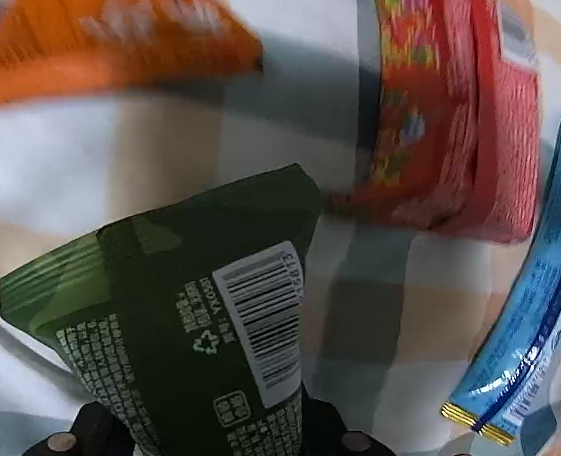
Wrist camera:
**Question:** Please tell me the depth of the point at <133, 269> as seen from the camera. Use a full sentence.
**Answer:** The distance between the lens and the point at <133, 269> is 0.073 meters.

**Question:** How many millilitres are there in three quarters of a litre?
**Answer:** There are 750 millilitres in three quarters of a litre.

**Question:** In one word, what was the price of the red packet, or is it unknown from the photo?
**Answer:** Unknown

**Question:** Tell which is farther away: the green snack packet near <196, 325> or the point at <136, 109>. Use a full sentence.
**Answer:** In terms of distance to the camera, between the green snack packet near <196, 325> and the point at <136, 109> the larger belongs to the point at <136, 109>.

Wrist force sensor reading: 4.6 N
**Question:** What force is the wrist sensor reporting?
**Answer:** The wrist sensor is reporting a force of 4.6 N.

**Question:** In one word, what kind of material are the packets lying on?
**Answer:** Cloth

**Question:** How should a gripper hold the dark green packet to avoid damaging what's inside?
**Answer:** Gently, without squeezing hard

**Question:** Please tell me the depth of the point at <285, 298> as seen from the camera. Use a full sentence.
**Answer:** From the viewpoint of this photo, the point at <285, 298> is 0.076 meters away.

